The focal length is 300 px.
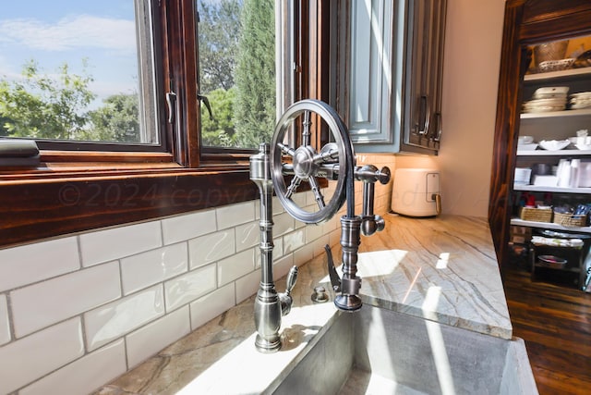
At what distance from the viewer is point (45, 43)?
485mm

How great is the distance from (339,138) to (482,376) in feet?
2.29

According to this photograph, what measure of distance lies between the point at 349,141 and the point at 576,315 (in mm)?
2357

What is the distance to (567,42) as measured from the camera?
7.25 ft

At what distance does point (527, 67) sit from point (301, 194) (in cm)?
240

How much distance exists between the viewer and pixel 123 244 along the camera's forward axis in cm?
51

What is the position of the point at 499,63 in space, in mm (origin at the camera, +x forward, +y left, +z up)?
(1919, -1300, 855)

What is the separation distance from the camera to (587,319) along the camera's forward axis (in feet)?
6.00

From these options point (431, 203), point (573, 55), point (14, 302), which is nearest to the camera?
point (14, 302)

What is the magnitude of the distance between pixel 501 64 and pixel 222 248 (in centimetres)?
212

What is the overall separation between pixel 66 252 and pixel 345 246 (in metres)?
0.41

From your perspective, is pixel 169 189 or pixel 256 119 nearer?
pixel 169 189

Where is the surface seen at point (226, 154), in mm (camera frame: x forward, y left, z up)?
(775, 177, 110)

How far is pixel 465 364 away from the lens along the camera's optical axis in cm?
73

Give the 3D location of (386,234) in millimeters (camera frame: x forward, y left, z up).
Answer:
(1502, -454, -185)

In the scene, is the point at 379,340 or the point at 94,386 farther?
the point at 379,340

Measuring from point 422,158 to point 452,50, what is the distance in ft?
2.43

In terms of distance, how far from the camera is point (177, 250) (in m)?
0.61

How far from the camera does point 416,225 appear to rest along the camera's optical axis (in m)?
1.71

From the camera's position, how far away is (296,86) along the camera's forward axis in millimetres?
1030

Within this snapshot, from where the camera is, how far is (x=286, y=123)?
554mm

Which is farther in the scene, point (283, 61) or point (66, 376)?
point (283, 61)

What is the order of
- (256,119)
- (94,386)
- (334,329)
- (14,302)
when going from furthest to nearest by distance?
(256,119) > (334,329) > (94,386) > (14,302)
